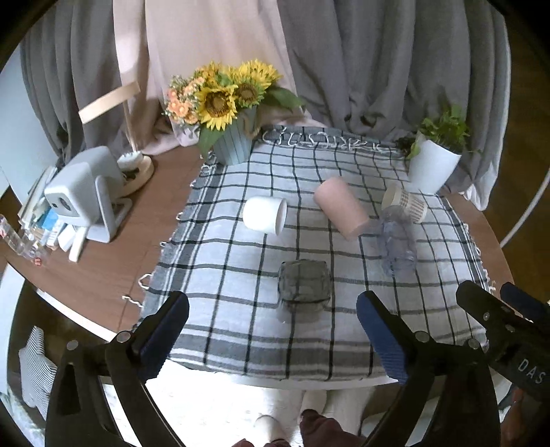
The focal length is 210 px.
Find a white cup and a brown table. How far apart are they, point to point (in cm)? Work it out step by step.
White cup: pixel (264, 214), depth ≈ 34.9 cm
Brown table: pixel (113, 272), depth ≈ 34.1 cm
Difference in the image plane ≈ 33.4 cm
Depth difference = 34.9 − 34.1 = 0.8 cm
Straight-line distance = √(difference in the image plane² + depth difference²) = √(33.4² + 0.8²) = 33.4 cm
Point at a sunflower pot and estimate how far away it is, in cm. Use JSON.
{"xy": [233, 141], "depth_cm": 48.1}
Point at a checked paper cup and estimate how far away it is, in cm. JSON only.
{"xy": [406, 203], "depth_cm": 37.4}
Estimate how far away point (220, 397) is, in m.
0.761
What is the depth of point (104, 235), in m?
0.377
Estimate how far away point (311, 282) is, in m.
0.237
